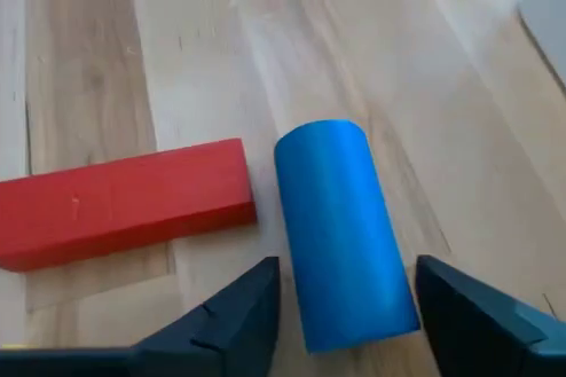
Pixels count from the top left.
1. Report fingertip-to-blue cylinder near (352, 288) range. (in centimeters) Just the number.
1.5
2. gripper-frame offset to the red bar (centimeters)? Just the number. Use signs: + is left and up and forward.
(+7.7, +1.6, +0.7)
